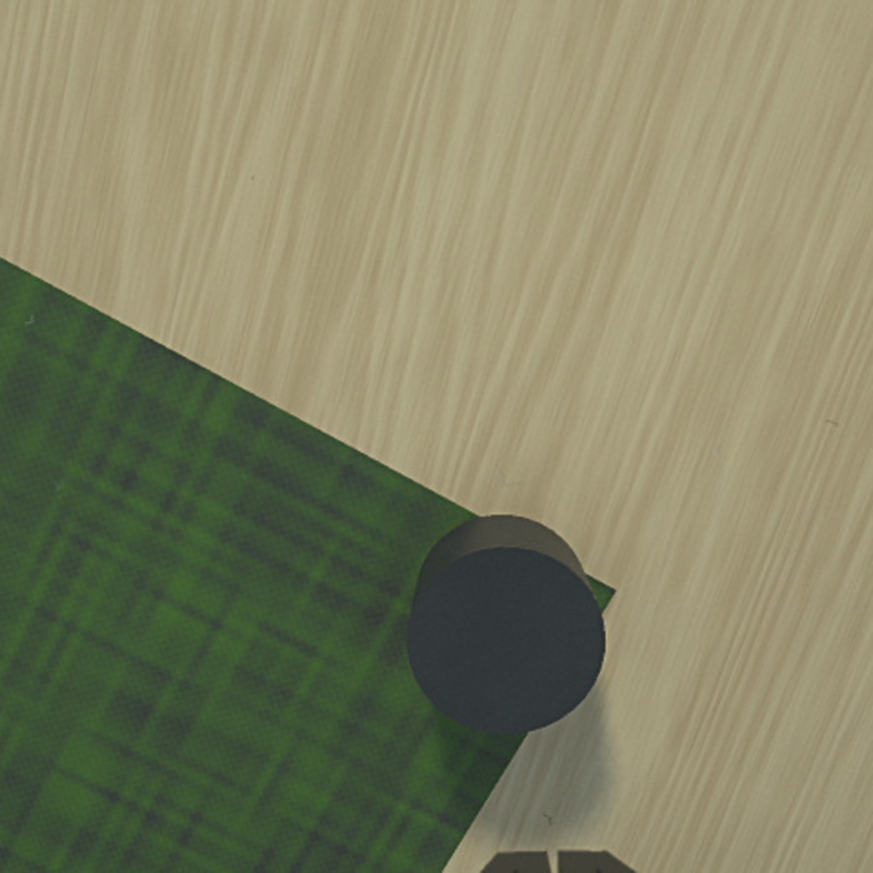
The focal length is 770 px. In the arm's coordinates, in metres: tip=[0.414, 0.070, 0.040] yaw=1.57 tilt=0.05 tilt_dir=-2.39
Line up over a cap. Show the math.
Cap: at (504, 626)
Going straight down, the gripper lands at: (508, 561)
Gap right in the image ~ -0.001 m
Gap up in the image ~ -0.016 m
Image right, in the arm's axes = (cos(yaw), sin(yaw)) = (cos(1.57), sin(1.57)) = (0.001, 1.000)
Image up, in the arm's axes = (-sin(yaw), cos(yaw)) = (-1.000, 0.001)
Move = gap right * image right + gap up * image up = -0.001 * (0.001, 1.000) + (-0.016) * (-1.000, 0.001) = (0.016, -0.001) m
Goal = tip + move = (0.414, 0.070) + (0.016, -0.001) = (0.430, 0.069) m
Distance to move = sqrt(0.016**2 + (-0.001)**2) = 0.016 m
Lined up already (within 0.02 m)? 0.016 < 0.02, so yes
